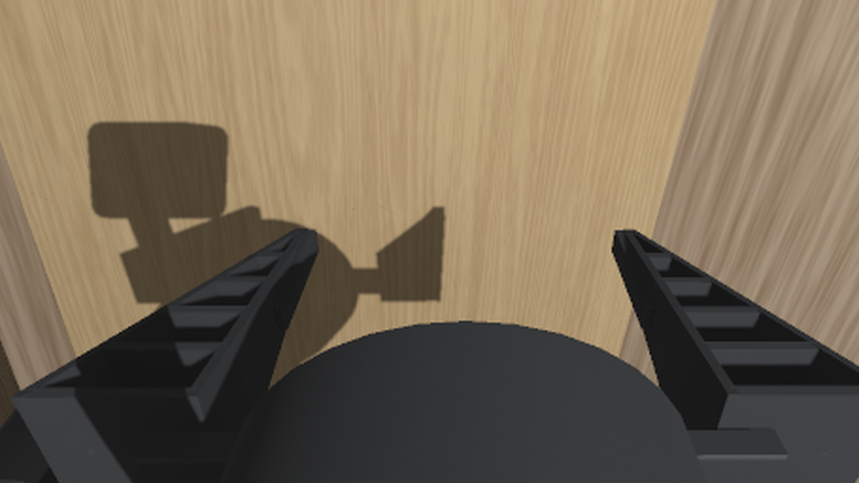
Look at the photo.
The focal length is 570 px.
**How far away from the fingertips is the spot at pixel 40,323, in millimetres? Just the number.**
321

